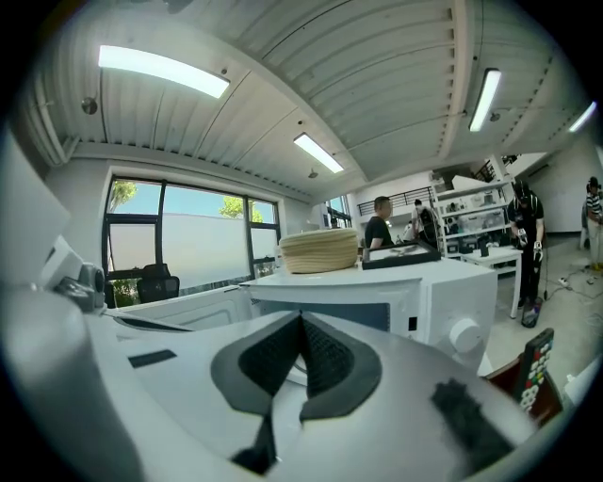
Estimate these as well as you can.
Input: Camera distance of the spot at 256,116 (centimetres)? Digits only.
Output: 145.8
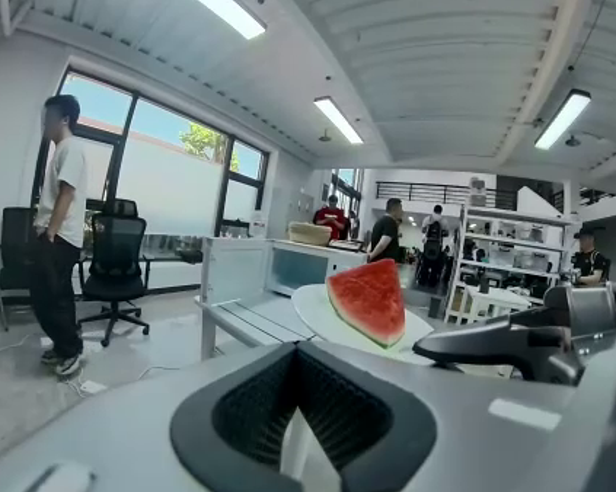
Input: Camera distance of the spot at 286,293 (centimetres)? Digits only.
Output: 101.2
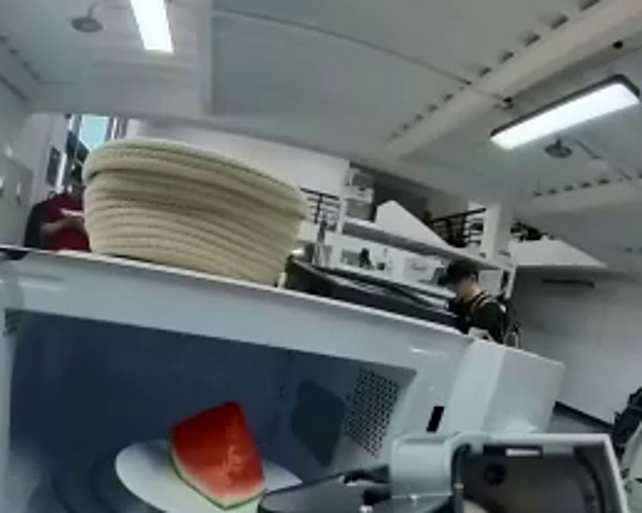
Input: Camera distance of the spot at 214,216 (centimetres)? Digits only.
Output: 30.0
